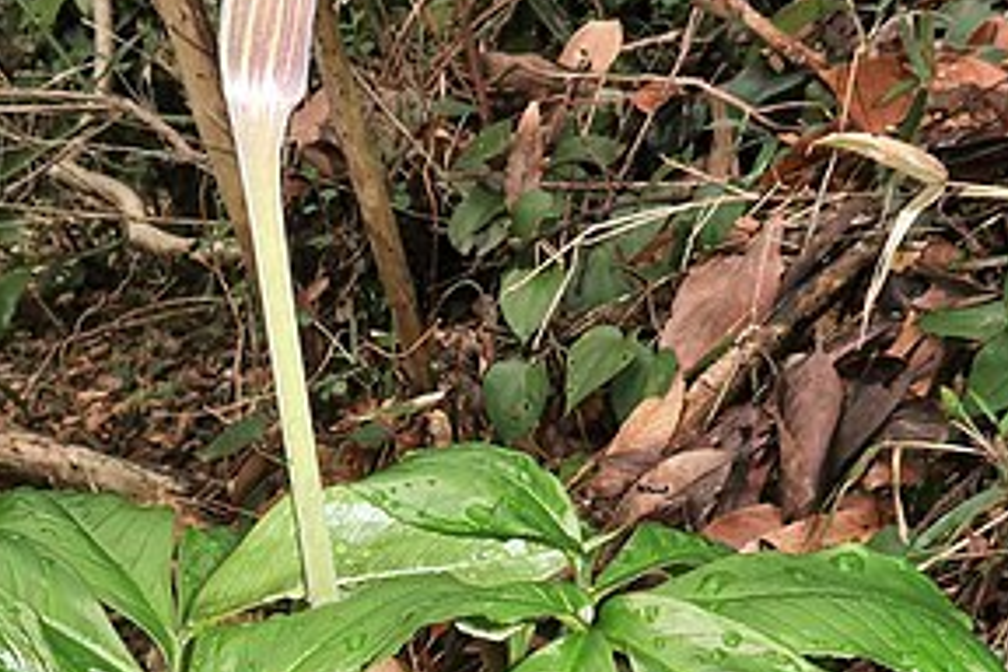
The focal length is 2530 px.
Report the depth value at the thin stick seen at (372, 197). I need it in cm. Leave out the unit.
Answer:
128
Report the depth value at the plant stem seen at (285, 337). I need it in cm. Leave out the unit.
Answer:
57
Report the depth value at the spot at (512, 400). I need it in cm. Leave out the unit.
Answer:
121
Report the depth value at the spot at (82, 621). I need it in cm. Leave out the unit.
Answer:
62
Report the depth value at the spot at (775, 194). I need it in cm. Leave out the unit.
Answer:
123
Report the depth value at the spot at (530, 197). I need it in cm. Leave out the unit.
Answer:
130
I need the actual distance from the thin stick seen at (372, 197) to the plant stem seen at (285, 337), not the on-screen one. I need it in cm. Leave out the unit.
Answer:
73
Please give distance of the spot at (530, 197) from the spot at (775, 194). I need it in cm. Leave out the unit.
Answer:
14
